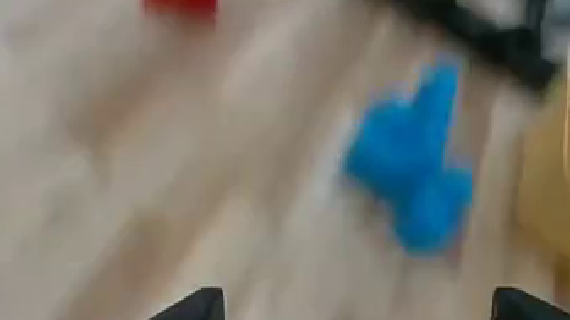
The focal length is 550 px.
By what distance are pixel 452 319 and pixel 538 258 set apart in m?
0.12

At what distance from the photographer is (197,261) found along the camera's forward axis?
0.34 metres

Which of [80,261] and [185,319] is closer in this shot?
[185,319]

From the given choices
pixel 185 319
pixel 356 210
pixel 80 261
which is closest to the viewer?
pixel 185 319

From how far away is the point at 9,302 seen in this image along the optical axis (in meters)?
0.29

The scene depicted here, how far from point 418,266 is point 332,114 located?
0.15 metres

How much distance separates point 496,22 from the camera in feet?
2.05

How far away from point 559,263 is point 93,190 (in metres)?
0.37

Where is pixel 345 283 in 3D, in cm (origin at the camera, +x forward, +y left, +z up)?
(37.1, -4.2, -8.5)

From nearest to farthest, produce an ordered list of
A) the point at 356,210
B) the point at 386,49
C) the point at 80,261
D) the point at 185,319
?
the point at 185,319 < the point at 80,261 < the point at 356,210 < the point at 386,49

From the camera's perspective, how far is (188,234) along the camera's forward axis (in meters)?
0.35

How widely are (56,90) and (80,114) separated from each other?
0.96 inches

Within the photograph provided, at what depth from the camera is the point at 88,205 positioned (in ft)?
1.13

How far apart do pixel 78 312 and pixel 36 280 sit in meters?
0.03

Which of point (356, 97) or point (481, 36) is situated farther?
point (481, 36)

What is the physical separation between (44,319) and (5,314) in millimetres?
19

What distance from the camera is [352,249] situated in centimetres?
39.2

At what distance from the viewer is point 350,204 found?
420 mm

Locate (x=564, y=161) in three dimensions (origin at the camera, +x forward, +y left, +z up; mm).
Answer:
(407, -213, -1)

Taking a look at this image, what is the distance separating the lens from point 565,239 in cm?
42.7

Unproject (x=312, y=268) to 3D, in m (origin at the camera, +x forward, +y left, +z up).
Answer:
(0.370, -0.019, -0.074)

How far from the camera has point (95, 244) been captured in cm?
32.8

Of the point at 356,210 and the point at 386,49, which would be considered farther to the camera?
the point at 386,49
